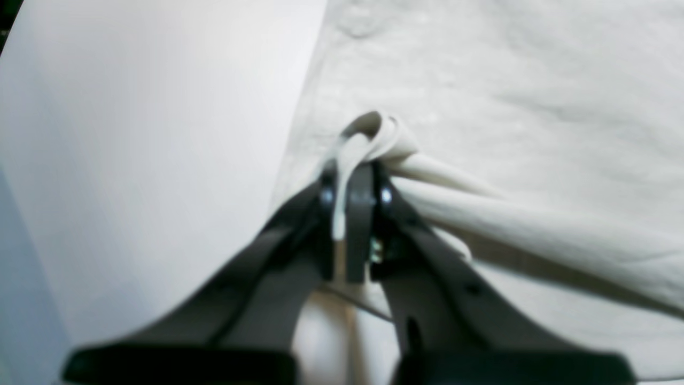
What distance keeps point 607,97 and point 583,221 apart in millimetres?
77

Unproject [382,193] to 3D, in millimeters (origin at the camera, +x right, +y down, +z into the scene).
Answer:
(12, -1, 98)

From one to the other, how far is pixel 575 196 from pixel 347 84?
141 millimetres

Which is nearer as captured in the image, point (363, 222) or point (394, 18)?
point (363, 222)

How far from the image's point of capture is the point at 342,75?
165 mm

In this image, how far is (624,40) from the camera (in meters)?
0.16

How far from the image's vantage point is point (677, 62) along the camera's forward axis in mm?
163

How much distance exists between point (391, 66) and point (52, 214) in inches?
8.28

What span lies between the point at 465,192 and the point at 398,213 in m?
0.07

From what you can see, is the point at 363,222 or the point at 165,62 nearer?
the point at 363,222

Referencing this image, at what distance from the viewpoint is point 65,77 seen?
0.17m

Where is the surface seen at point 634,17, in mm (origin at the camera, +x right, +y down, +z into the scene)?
(166, -103, 164)

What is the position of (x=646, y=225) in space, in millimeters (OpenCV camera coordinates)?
(163, 16, 155)

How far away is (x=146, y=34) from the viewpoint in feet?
0.55

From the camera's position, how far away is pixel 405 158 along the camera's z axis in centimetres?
14.3

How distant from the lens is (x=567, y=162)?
160 millimetres

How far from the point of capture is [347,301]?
14.6cm

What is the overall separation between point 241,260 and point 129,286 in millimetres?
135

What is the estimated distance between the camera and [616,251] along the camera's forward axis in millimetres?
137

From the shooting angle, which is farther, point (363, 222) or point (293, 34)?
point (293, 34)

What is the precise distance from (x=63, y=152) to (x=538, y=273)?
0.880 feet
